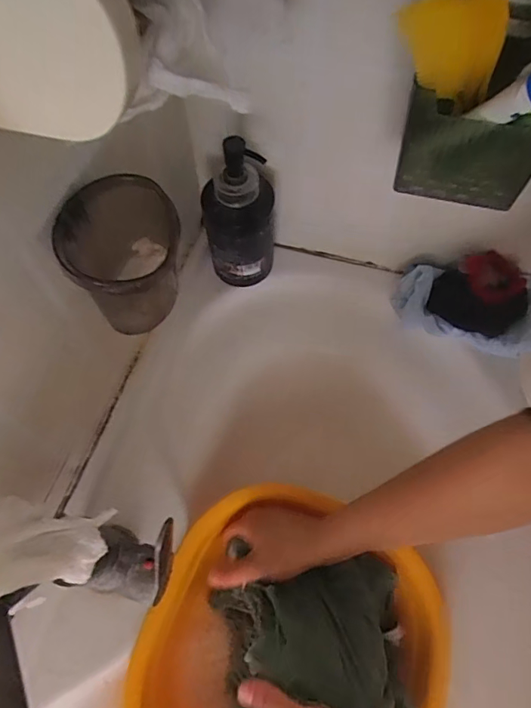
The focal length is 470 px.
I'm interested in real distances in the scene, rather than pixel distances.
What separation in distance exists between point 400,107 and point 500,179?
124 mm

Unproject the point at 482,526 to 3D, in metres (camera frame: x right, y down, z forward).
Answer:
(0.171, 0.136, 0.370)

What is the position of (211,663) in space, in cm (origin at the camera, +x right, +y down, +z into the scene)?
(-5.6, 32.1, 49.1)

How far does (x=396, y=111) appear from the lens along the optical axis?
17.25 inches

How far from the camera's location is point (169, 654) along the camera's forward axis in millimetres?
483

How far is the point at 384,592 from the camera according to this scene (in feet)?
1.599

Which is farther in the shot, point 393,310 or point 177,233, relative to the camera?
point 393,310

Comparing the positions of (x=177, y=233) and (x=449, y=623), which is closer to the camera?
(x=177, y=233)

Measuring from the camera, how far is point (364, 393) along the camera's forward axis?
23.23 inches

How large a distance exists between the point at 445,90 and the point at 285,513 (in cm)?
38.5

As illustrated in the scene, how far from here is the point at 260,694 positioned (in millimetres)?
334

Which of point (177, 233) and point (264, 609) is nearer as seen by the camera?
point (177, 233)

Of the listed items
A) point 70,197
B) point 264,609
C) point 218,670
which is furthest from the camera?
point 218,670

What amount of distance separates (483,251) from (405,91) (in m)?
0.190

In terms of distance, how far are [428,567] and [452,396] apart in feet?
0.634

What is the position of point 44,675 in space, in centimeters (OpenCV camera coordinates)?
(-18.8, 27.2, 40.2)

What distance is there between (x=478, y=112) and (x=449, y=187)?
0.079 metres

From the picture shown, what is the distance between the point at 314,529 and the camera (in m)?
0.416

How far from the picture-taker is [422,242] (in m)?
0.545

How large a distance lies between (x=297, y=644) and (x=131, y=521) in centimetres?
19.5

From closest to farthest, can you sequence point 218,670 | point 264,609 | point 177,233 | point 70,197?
point 70,197 < point 177,233 < point 264,609 < point 218,670

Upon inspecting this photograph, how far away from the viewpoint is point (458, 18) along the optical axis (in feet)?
0.864

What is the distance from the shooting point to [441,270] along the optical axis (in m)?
0.542
